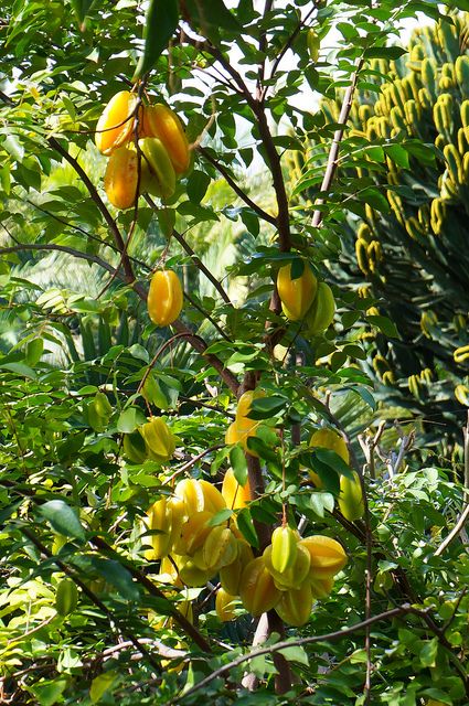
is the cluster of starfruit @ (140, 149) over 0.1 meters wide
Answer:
yes
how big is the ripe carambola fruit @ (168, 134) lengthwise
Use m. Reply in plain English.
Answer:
Best guess, 0.10 meters.
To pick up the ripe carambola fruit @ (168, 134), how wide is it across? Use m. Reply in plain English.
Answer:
That'd be about 0.06 meters.
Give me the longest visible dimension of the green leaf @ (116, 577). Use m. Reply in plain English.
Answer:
Looks like 0.08 meters.
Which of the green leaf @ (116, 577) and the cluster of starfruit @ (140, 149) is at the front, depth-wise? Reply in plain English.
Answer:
That's the green leaf.
